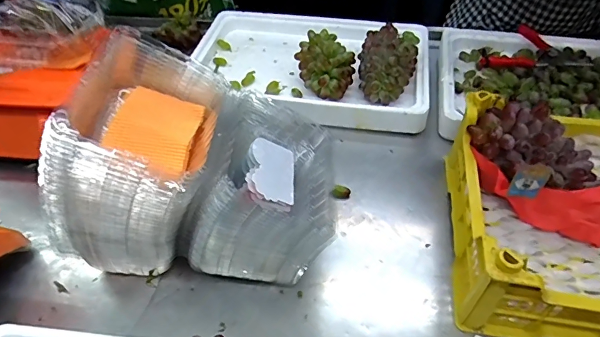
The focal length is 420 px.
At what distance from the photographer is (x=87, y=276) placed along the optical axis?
581mm

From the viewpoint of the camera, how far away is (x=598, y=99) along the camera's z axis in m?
0.785

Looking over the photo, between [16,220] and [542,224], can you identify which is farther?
[16,220]

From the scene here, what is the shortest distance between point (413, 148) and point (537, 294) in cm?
37.0

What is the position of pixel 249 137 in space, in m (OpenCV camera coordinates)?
(-0.065, -0.040, 0.538)

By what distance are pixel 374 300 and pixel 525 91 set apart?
0.523m

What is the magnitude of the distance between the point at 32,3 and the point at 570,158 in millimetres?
857

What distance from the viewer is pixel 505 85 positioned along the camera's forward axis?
0.823m

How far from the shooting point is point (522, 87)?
0.813 metres

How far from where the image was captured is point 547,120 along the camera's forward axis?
538 millimetres

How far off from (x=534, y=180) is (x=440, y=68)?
1.437ft

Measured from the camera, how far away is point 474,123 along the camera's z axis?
59.3 centimetres

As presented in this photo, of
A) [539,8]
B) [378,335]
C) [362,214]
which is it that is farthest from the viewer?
[539,8]

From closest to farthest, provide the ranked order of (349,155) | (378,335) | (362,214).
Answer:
(378,335) < (362,214) < (349,155)

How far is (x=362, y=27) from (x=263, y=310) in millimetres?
692

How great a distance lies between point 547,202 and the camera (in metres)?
0.522

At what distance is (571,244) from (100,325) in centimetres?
61.1

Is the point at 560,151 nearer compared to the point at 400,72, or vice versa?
the point at 560,151

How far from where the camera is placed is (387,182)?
69.9 cm

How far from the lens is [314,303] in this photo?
54.7 cm

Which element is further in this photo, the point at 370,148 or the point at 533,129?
the point at 370,148

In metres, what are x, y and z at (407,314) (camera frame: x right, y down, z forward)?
(0.136, 0.185, 0.529)

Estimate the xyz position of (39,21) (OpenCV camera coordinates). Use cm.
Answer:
(-42.4, -24.0, 68.1)
